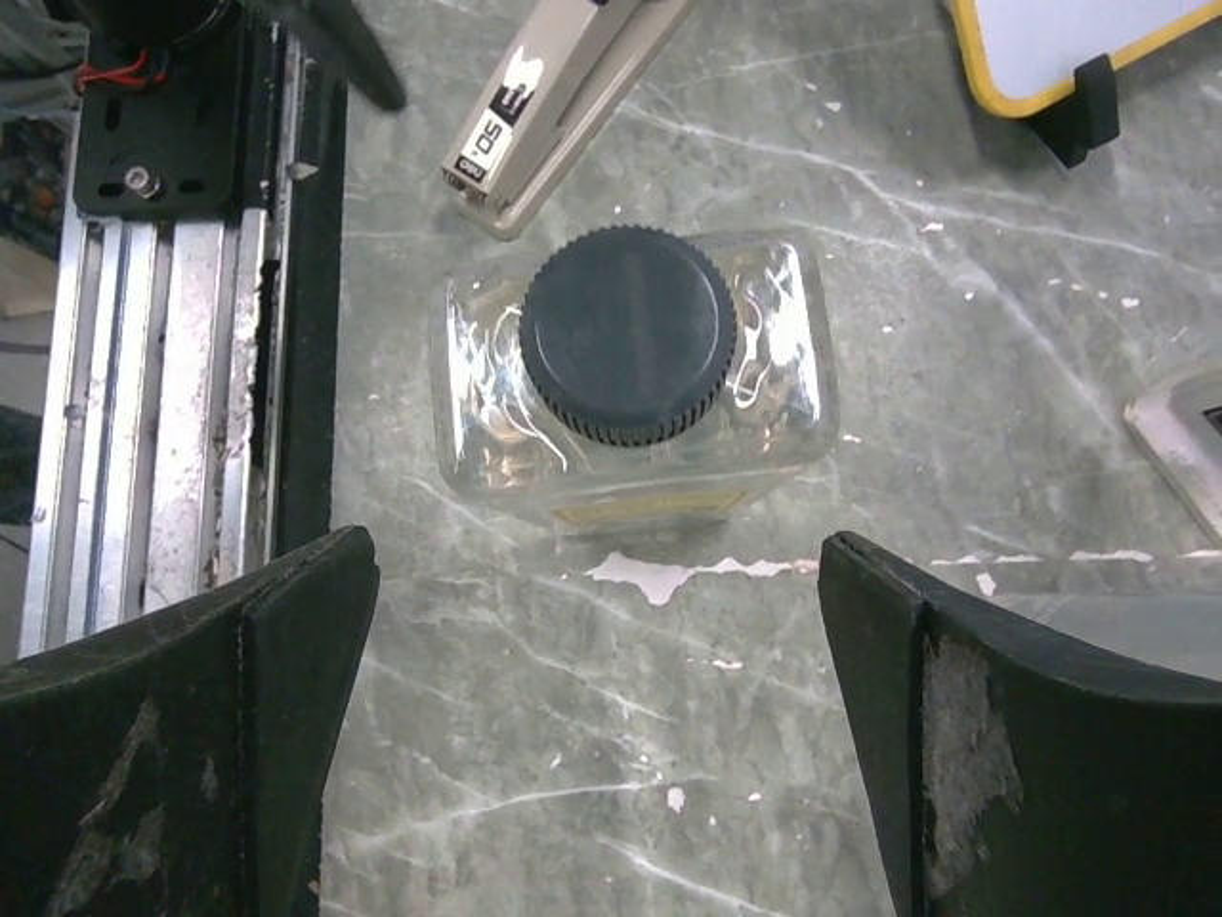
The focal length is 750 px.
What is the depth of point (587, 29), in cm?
27.6
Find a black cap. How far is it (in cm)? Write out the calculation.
Position in the image: (631, 333)
Endpoints: (628, 226), (628, 446)
Span in pixels = 446 - 226 = 220 px
True span: about 3.5 cm
Depth = focal length * true span / span in pixels = 750 * 3.5 / 220 = 11.9 cm
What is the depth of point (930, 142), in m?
0.313
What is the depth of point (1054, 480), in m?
0.289
